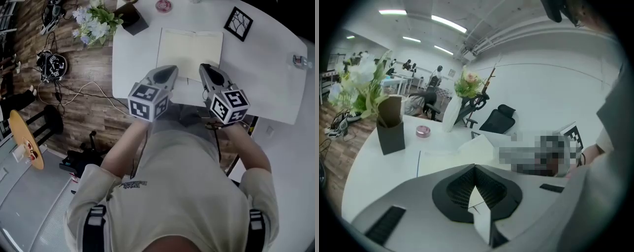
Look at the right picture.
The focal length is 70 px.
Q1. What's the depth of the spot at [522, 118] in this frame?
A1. 40.5 inches

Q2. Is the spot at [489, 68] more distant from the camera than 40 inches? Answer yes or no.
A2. yes

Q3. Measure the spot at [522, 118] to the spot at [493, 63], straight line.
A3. 83.9 inches

